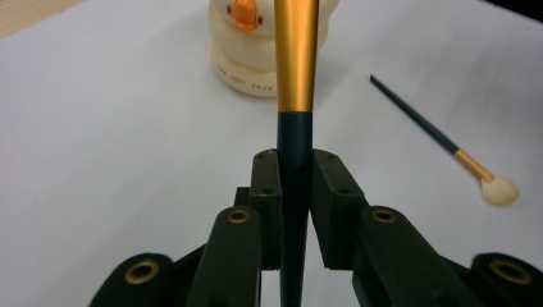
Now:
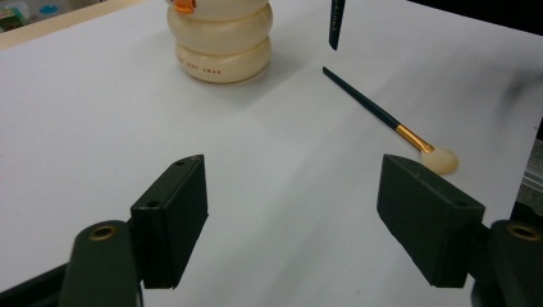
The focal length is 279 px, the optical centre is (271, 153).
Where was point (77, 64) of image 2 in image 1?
[91, 68]
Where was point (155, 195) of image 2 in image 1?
on the gripper
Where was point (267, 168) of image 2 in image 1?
hidden
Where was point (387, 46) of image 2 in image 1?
[427, 46]
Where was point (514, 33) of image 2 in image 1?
out of view
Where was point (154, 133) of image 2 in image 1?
[207, 164]
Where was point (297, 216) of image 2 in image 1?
hidden
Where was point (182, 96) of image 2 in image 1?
[227, 113]
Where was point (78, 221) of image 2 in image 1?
hidden
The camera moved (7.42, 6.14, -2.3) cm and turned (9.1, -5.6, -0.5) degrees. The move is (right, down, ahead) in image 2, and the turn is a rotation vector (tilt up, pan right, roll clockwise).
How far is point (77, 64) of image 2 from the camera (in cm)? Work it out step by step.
Match in image 1: (91, 68)
Lens distortion: small
Without the rotation = (91, 68) rotated by (-9.1, 5.6, 0.5) degrees = (133, 117)
Parallax in x = 133 - 77 = 56 px
Pixels from centre = 133 - 271 = -138 px
Depth = (focal length · move right - pixels from centre · move ahead) / parallax = (279 · 7.42 - (-138) · (-2.3)) / 56 = (2070.18 - 317.4) / 56 = 1752.78 / 56 = 31.3 cm
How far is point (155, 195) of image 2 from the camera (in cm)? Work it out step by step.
Match in image 1: it moves with the camera, so can't triangulate
Depth by eye ≈ 7.4 cm
